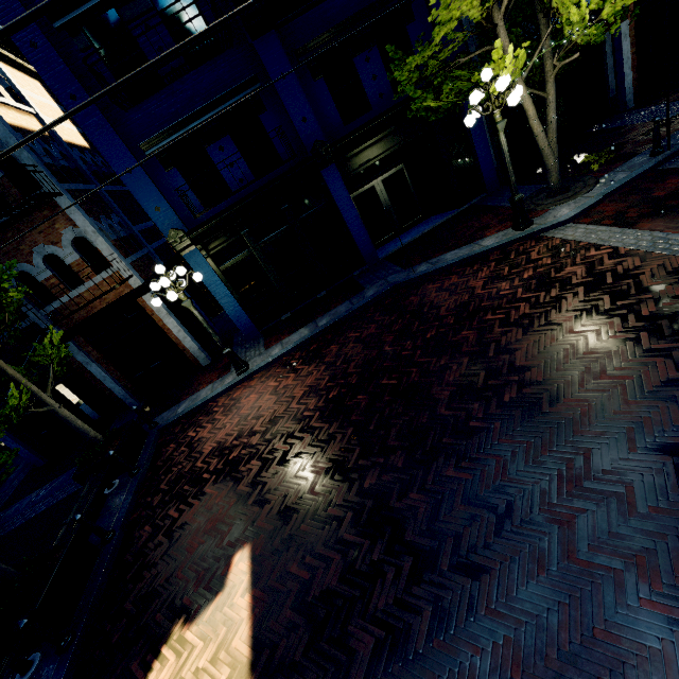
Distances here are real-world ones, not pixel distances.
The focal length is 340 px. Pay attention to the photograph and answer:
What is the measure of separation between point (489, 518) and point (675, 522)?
1.64m

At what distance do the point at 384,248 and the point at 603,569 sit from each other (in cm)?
1103

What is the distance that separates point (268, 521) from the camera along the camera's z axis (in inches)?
216

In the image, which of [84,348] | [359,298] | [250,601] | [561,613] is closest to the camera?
[561,613]

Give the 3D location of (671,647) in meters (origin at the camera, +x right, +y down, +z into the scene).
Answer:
(2.57, 2.39, 2.63)

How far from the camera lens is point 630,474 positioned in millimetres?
3637

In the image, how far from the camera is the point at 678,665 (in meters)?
2.55

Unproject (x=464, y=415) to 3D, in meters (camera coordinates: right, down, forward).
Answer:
(1.94, 1.18, 5.28)

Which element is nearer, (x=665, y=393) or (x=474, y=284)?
(x=665, y=393)

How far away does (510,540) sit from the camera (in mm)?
3689

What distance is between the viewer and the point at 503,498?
4062 millimetres

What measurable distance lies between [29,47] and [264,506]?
461 inches

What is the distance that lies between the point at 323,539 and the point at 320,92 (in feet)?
37.2

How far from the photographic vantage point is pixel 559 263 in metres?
7.16

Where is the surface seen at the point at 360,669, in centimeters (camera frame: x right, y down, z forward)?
(21, 334, 344)

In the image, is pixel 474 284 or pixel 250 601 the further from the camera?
pixel 474 284

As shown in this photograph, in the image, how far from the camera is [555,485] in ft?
12.8

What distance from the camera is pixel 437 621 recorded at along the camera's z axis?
3.45 m

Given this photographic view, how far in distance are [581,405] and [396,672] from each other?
12.3ft

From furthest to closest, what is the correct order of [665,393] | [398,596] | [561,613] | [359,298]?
[359,298]
[665,393]
[398,596]
[561,613]

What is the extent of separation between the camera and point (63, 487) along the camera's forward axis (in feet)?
32.4

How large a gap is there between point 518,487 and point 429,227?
32.8 feet

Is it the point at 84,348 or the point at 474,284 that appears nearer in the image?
the point at 474,284
